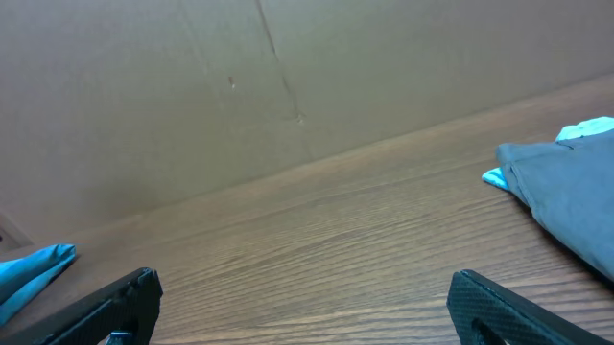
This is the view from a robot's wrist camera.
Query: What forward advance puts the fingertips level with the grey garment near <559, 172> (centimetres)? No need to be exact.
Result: 21
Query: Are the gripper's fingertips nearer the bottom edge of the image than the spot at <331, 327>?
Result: no
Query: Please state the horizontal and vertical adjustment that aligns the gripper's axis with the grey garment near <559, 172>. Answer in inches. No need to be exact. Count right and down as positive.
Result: [+10, +2]
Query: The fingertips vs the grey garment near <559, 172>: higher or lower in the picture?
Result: lower
